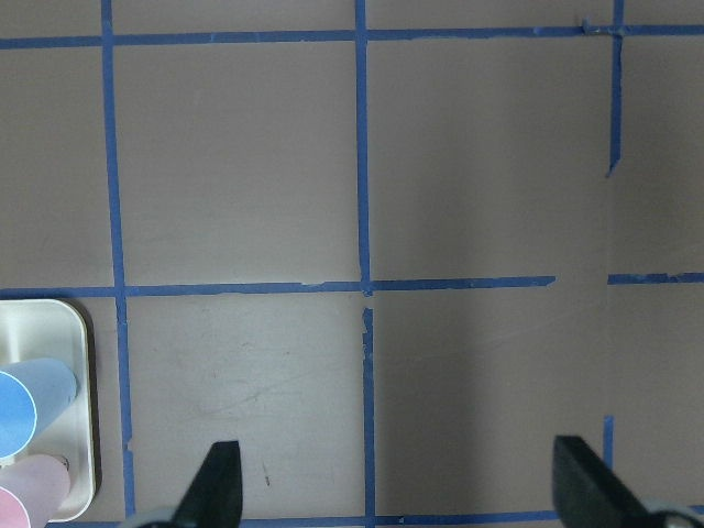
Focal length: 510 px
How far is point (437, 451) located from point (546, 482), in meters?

Close to 0.115 meters.

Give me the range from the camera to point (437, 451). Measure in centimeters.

51.0 centimeters, roughly.

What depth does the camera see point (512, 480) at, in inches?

Close to 20.2 inches.

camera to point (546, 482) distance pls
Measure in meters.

It's roughly 0.513 meters from the lens.

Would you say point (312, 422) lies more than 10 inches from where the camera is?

yes

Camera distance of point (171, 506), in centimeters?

It's 51.2 centimeters away.

